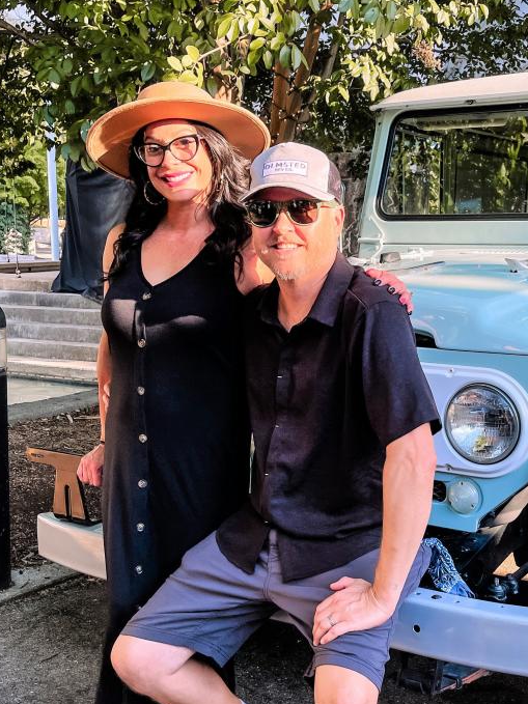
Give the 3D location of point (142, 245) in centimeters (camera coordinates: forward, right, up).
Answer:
(270, -32, 28)

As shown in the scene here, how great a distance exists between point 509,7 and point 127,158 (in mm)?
6107

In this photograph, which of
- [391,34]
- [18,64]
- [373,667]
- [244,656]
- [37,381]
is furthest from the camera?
[37,381]

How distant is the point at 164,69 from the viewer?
5071 millimetres

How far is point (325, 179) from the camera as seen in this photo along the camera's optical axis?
85.6 inches

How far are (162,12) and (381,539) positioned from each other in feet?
12.9

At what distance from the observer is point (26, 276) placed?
15.6m

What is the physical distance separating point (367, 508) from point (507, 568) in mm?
2490

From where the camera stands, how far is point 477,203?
4.12 meters

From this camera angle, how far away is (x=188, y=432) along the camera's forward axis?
8.35ft

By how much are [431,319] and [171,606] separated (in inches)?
43.9

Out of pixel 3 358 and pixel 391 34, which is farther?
pixel 391 34

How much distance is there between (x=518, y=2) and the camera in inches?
330

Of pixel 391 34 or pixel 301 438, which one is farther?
pixel 391 34

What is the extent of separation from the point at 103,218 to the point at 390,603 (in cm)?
762

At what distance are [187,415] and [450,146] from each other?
7.06 ft

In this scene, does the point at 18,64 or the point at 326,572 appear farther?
the point at 18,64

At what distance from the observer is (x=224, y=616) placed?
2389 mm

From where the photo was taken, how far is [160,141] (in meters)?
2.56

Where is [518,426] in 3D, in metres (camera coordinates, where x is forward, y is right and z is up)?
(2.65, 0.68, -0.20)

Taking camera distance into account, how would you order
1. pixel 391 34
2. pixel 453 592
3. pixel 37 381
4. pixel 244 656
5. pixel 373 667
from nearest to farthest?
1. pixel 373 667
2. pixel 453 592
3. pixel 244 656
4. pixel 391 34
5. pixel 37 381

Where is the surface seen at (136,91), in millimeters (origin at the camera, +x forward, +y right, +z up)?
(5392, -661, 1363)

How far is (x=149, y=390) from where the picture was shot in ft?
8.35
